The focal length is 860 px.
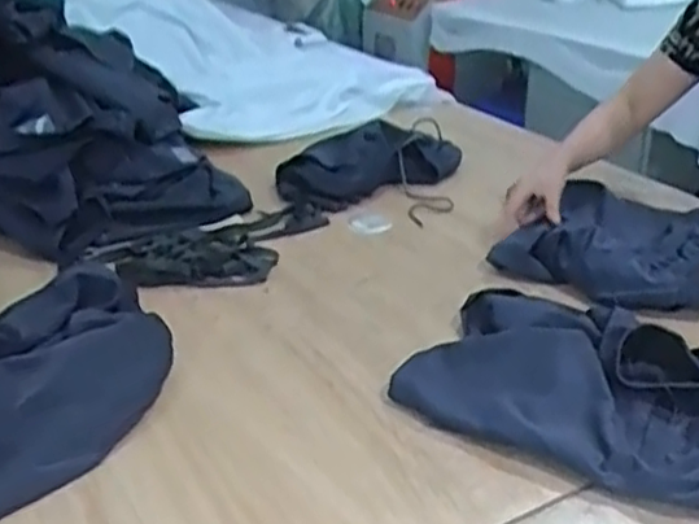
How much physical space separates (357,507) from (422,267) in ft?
1.455

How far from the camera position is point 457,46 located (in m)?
2.774

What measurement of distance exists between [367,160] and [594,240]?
401 mm

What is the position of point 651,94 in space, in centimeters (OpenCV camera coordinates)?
(45.2, -25.1, 127.1)

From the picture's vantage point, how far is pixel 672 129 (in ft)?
6.707

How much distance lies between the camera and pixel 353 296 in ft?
3.541

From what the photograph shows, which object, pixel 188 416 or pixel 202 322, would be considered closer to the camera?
pixel 188 416

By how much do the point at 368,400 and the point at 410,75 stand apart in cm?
96.2

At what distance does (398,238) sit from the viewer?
119.2cm

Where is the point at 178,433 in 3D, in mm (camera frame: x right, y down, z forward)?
(-157, 158, 798)

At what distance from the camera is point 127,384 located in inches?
33.67

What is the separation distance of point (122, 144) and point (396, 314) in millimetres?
452

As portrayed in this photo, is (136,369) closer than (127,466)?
No

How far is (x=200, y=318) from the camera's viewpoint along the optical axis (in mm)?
1016

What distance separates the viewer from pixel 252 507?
0.738 meters

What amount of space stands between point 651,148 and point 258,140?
1.076m

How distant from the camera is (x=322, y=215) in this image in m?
1.240

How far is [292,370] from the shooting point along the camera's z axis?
34.29 inches

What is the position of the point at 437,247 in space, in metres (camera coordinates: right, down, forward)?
(0.120, -0.020, 1.171)

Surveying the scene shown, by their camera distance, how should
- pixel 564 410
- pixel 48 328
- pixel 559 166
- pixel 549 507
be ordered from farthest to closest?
1. pixel 559 166
2. pixel 48 328
3. pixel 564 410
4. pixel 549 507

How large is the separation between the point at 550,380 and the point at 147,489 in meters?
0.398

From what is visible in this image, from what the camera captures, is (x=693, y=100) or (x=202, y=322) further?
(x=693, y=100)

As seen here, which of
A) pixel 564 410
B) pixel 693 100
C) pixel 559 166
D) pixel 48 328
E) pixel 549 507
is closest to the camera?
pixel 549 507
